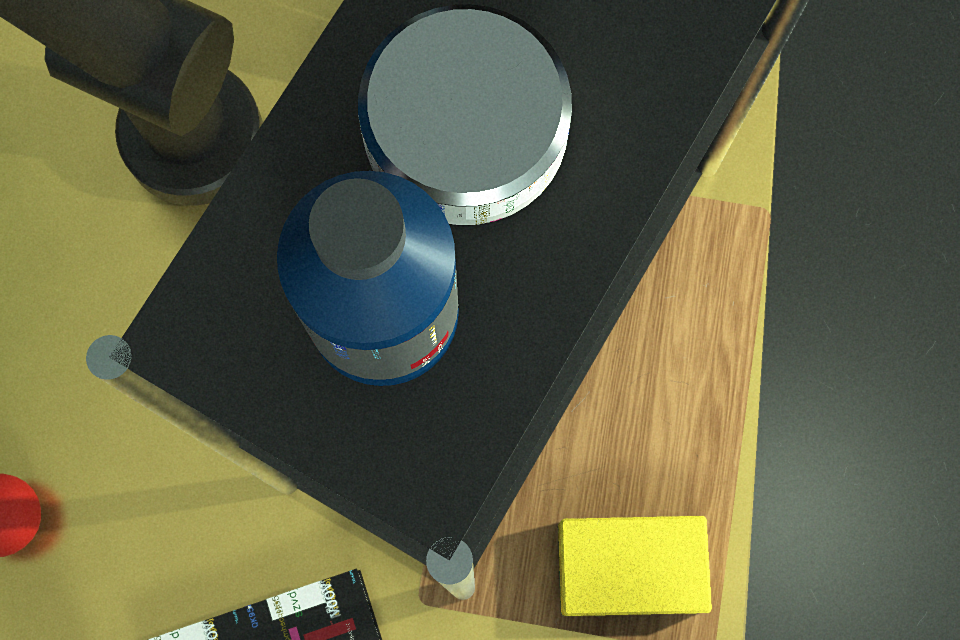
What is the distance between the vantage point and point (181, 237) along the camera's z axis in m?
1.10

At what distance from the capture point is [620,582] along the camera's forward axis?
1.00 metres

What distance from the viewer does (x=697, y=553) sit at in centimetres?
100.6

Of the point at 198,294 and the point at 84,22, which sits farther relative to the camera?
the point at 84,22

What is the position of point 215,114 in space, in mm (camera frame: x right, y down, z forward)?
(-204, -158, 1033)

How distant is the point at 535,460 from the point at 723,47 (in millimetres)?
533

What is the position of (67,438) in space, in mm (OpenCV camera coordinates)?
(-326, 94, 1060)

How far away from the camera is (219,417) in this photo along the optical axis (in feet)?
1.76

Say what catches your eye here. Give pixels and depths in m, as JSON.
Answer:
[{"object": "sponge", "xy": [634, 566], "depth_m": 1.004}, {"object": "bottle", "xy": [371, 276], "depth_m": 0.431}]

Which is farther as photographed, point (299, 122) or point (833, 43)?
point (833, 43)

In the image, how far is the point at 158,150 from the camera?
1049 millimetres

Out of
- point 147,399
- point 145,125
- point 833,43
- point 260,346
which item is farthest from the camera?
point 833,43

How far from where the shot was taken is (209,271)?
549 mm

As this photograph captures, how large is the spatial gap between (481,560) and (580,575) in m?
0.08

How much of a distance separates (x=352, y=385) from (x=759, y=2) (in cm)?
23.9

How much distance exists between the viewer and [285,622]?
99.9 cm

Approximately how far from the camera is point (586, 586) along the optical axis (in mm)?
1000

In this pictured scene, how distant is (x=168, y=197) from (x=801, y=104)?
115.8 centimetres
